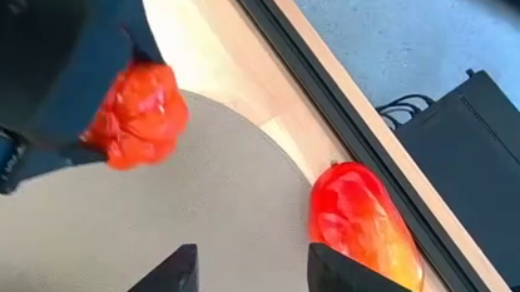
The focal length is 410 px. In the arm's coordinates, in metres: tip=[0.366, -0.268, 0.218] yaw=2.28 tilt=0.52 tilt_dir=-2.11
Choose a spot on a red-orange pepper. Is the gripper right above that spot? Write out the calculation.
Red-orange pepper: at (361, 227)
Where the gripper would land: (278, 253)
Offset right in the image ~ 0.056 m
Offset up in the image ~ 0.018 m
Image right, in the arm's axes = (cos(yaw), sin(yaw)) = (cos(2.28), sin(2.28)) = (-0.651, 0.759)
Image up, in the arm's axes = (-sin(yaw), cos(yaw)) = (-0.759, -0.651)
Move = offset right * image right + offset up * image up = 0.056 * (-0.651, 0.759) + 0.018 * (-0.759, -0.651) = (-0.050, 0.031) m
New position = tip + move = (0.366, -0.268) + (-0.050, 0.031) = (0.316, -0.237) m
Distance to move = sqrt((-0.050)**2 + 0.031**2) = 0.059 m
Lined up (within 0.02 m)? 0.059 >= 0.02, so no
